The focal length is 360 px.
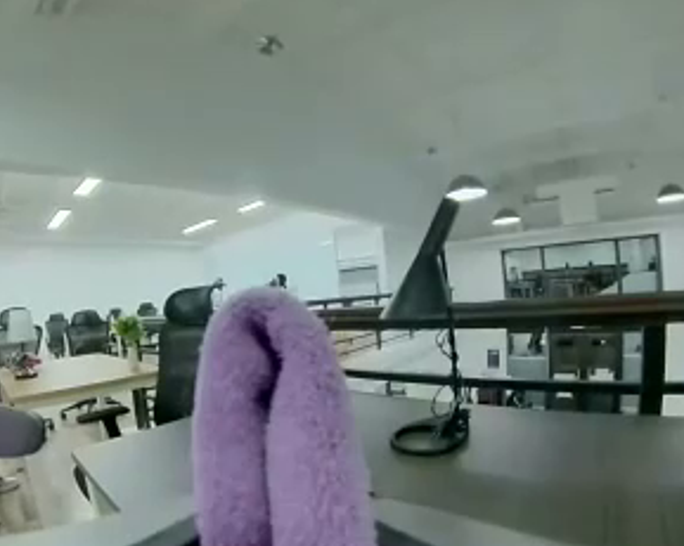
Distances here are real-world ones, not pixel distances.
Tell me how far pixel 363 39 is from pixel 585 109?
3094 mm

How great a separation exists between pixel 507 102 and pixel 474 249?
3.628m

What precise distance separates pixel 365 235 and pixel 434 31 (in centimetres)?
346.1

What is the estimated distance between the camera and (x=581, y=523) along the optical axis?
14.65 inches

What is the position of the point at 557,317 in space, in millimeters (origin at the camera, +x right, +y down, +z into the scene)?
(564, 106, 880)

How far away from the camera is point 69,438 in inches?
93.61

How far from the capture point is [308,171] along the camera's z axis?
404.4 cm

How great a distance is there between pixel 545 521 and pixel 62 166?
10.040ft

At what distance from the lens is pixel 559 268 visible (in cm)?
659.7

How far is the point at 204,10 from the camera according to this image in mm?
2500

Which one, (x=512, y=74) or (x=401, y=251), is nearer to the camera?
(x=512, y=74)

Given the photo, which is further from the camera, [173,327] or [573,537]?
[173,327]

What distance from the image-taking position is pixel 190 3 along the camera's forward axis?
2399 mm

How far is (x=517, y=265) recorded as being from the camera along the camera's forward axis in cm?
694.2

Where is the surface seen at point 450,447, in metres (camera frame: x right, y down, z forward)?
(0.222, 0.336, 0.648)

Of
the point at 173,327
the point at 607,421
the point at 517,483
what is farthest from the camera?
the point at 173,327

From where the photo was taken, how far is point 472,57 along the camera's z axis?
11.266 ft

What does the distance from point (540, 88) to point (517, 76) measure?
40.9 cm

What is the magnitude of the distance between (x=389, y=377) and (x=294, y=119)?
3310 millimetres

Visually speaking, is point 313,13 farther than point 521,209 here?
No

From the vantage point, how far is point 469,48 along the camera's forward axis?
3309 millimetres

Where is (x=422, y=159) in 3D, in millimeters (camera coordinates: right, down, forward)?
(1190, -1660, 5202)

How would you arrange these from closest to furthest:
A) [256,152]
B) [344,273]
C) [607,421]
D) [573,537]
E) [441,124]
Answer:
1. [573,537]
2. [607,421]
3. [256,152]
4. [441,124]
5. [344,273]
